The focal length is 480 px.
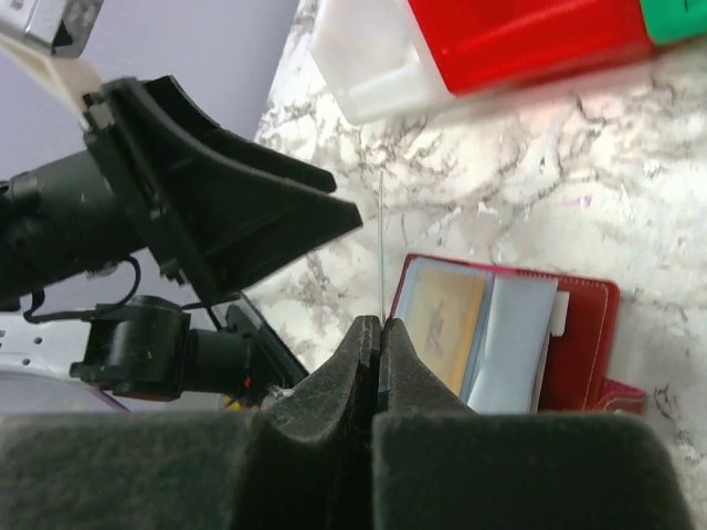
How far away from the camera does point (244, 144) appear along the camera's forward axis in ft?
1.010

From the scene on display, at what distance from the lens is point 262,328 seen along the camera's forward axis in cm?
50.4

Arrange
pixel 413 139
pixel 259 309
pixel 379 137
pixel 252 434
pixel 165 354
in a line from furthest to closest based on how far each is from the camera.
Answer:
pixel 259 309 → pixel 165 354 → pixel 379 137 → pixel 413 139 → pixel 252 434

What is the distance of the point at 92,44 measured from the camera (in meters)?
0.621

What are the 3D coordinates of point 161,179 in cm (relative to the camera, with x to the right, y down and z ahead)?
(-8.0, -3.6, 21.0)

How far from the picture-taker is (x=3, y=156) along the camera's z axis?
61.8 cm

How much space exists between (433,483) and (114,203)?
0.238 m

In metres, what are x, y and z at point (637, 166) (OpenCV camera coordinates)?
(0.130, -0.045, 0.207)

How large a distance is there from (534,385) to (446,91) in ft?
0.590

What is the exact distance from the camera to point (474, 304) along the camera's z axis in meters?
0.261

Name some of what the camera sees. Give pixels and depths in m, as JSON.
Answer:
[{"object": "gold card", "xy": [439, 315], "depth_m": 0.282}]

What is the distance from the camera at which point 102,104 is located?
0.209 m

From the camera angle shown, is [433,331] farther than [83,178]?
Yes

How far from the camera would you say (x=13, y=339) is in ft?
1.375

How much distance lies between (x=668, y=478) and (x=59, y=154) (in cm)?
74.0

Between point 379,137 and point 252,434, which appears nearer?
point 252,434

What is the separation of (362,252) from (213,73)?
0.440 metres

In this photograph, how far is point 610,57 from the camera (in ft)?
0.685
